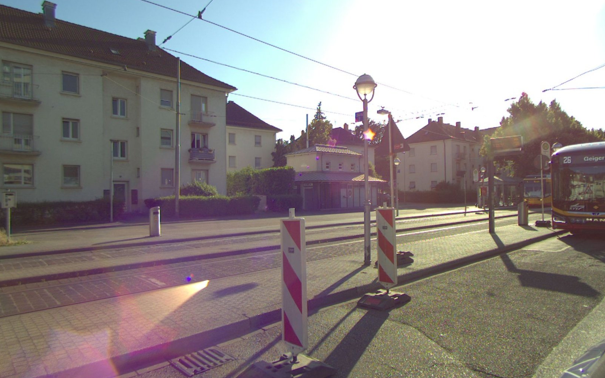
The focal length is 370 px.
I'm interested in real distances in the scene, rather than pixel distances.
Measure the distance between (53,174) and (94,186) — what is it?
246cm

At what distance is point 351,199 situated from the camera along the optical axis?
3612 cm

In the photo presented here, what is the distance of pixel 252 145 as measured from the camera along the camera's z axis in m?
49.7

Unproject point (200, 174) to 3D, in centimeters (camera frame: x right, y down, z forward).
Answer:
(-826, -112, 2947)

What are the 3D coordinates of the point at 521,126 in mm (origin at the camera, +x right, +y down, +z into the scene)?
(29018, -7977, 50974)

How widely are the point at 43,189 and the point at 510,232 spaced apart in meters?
24.5

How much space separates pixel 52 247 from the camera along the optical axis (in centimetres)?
1019

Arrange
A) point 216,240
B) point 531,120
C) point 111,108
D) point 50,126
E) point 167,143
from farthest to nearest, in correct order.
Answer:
point 531,120
point 167,143
point 111,108
point 50,126
point 216,240

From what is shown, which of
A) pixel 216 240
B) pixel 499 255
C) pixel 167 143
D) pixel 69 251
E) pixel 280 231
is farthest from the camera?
pixel 167 143

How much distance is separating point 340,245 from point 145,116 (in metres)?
20.8

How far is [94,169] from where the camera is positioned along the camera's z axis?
23693 millimetres

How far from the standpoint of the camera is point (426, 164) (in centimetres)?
6508

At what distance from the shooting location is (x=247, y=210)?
27210mm

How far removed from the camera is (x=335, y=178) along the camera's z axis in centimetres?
3404

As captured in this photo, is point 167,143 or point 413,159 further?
point 413,159

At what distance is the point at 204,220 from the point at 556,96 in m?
61.3

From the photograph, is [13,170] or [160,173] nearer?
[13,170]

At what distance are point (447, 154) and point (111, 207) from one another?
54813 mm

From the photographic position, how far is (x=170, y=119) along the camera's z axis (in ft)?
90.2

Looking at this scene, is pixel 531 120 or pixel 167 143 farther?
pixel 531 120

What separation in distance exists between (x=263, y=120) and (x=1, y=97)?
3456cm

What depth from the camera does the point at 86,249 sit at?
10.5 meters

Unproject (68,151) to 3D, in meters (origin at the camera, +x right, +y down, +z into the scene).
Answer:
(-14.88, -2.27, 22.62)
